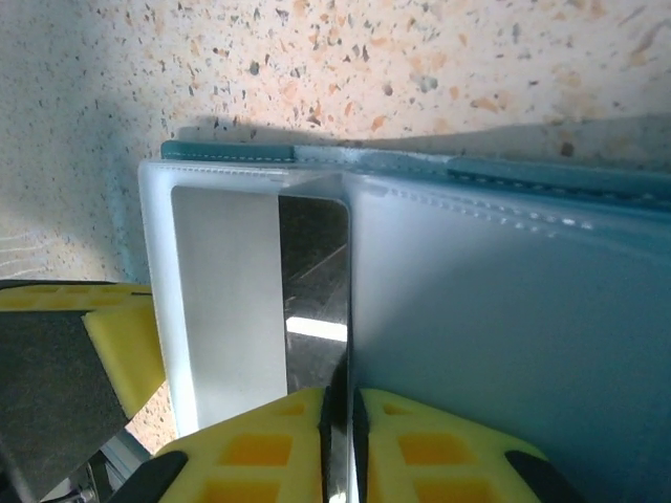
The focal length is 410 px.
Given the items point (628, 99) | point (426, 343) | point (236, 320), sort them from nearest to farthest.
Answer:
point (628, 99)
point (426, 343)
point (236, 320)

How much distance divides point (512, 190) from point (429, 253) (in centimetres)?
1.7

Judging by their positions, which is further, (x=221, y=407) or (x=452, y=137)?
(x=221, y=407)

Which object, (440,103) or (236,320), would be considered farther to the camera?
(236,320)

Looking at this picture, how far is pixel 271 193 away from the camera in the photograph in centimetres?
9.2

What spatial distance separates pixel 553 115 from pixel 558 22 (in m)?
0.013

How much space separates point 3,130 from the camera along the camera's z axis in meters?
0.276

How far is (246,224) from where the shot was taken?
98 mm

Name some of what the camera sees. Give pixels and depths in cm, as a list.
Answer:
- dark credit card [312, 284]: 9.1 cm

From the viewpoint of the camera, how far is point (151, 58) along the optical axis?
13.5 cm

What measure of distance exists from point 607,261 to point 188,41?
0.398 feet

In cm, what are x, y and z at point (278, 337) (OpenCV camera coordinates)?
(-1.5, 2.0, 10.2)

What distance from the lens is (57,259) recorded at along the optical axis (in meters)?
0.265

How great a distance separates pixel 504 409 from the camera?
70mm

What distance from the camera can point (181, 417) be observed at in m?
0.132

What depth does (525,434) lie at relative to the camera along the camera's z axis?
69mm

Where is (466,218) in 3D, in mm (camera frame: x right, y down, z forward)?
(21, -6, 67)

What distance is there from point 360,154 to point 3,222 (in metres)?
0.387
